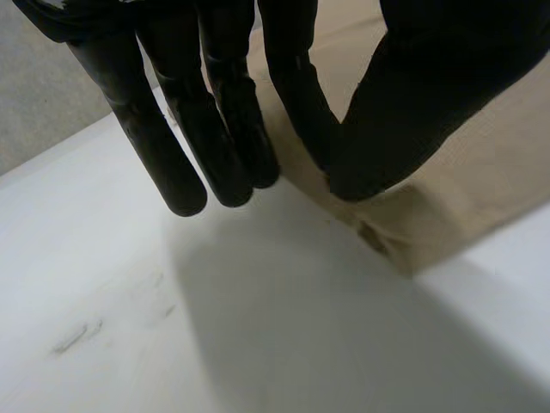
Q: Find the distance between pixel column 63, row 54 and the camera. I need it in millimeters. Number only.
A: 560
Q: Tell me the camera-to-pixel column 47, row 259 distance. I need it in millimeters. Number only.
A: 315
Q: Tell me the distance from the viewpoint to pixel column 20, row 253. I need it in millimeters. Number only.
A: 342
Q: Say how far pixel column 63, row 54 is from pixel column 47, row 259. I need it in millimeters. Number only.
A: 417
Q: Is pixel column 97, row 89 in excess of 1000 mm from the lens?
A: No.
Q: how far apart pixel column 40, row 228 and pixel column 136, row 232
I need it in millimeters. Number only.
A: 156
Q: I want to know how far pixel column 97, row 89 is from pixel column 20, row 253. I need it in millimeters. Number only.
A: 371
